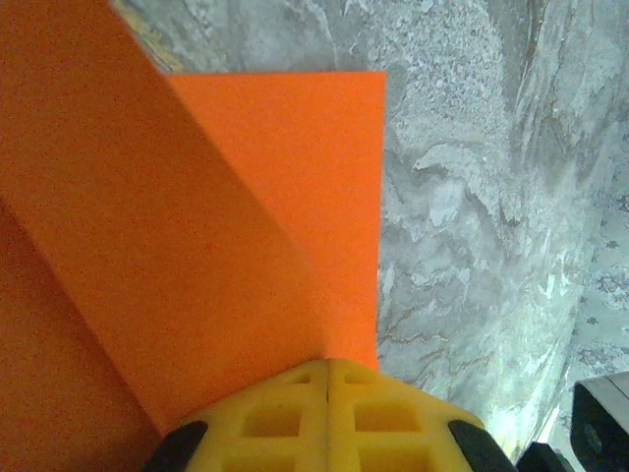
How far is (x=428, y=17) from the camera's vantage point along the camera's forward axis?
9.6cm

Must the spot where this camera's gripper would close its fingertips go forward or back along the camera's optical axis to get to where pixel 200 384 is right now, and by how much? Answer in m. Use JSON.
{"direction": "back", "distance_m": 0.026}

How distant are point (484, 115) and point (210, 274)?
4.52 inches

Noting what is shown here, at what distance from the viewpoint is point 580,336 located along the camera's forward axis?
566 mm

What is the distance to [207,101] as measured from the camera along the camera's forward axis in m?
0.057

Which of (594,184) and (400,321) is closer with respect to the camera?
(400,321)

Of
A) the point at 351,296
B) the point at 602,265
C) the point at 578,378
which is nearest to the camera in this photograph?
the point at 351,296

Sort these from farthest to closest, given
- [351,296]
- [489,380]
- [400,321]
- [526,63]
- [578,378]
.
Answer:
1. [578,378]
2. [489,380]
3. [526,63]
4. [400,321]
5. [351,296]

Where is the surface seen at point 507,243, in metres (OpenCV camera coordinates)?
(0.094, 0.003, 0.192)

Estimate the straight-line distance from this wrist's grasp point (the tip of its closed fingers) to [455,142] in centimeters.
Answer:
8.3

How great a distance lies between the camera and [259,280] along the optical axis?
0.072 metres

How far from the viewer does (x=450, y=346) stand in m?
0.163

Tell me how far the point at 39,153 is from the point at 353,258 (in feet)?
0.214

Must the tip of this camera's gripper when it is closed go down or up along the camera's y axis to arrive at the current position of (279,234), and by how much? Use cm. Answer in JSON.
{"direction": "up", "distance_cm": 3.5}

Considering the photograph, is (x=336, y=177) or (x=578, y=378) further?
(x=578, y=378)

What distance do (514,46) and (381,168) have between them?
91mm

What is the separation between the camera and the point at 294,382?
7.8 centimetres

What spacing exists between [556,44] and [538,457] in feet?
0.643

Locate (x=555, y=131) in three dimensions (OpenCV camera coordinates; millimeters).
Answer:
(132, -59, 213)

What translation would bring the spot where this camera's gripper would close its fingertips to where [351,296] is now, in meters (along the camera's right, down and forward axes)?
(0.007, -0.020, 0.003)

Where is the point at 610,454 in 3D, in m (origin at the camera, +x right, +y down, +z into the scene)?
(0.107, 0.080, 0.140)

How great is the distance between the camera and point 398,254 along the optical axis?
0.368 feet

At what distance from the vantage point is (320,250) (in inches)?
3.28

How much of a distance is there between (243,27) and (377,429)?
74 mm

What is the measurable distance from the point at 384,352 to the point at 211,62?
95 mm

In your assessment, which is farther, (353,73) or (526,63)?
(526,63)

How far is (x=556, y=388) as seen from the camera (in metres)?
0.522
